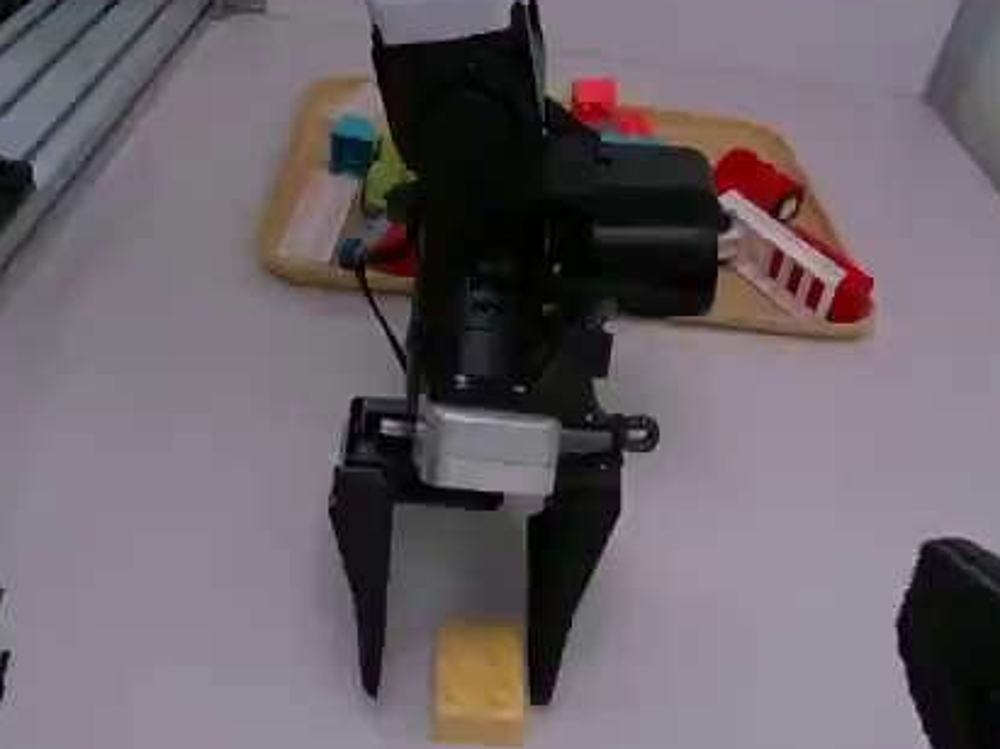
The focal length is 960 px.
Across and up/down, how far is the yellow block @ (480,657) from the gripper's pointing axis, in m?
0.010 m right, 0.218 m down
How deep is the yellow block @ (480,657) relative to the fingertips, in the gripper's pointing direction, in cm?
18.2 cm
